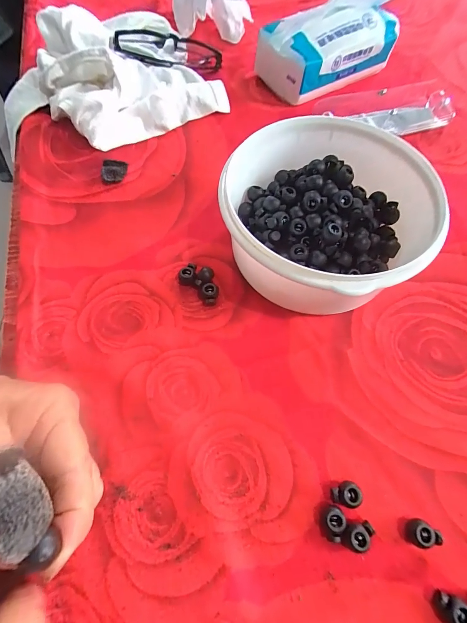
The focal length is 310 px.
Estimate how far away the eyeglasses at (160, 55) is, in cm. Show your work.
Endpoints: (112, 40), (222, 60)
Physical span ≈ 14.2 cm
Span in pixels = √((222 - 112)² + (60 - 40)²) = 112 px
Distance = focal length × physical span / span in pixels = 310 × 14.2 / 112 = 39.3 cm
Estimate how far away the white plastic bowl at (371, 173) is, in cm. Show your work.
Endpoints: (220, 214), (449, 214)
Physical span ≈ 19.0 cm
Span in pixels = 449 - 220 = 229 px
Distance = focal length × physical span / span in pixels = 310 × 19.0 / 229 = 25.7 cm
